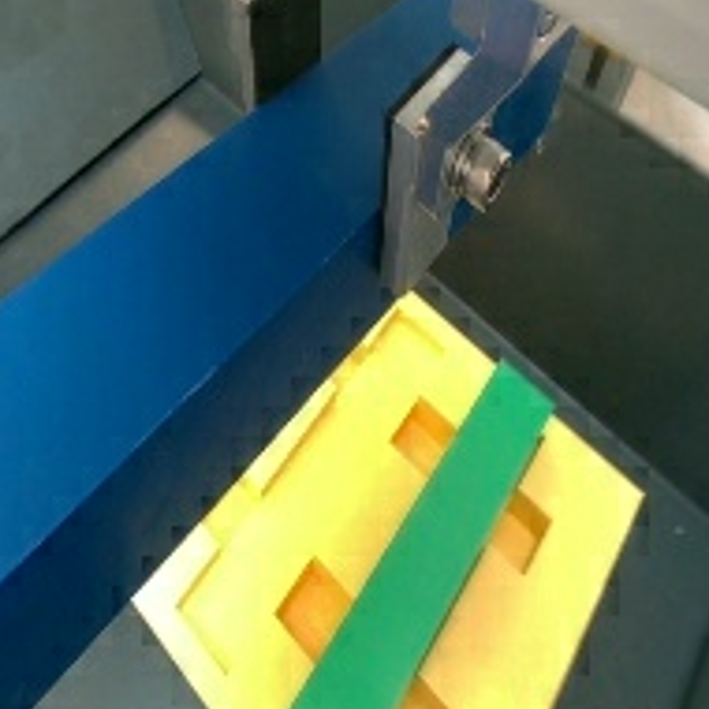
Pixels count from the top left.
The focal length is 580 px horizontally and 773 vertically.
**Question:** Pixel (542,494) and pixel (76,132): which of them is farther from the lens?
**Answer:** Pixel (76,132).

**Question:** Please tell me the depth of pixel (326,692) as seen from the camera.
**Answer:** 278 mm.

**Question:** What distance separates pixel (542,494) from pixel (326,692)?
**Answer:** 158 mm.

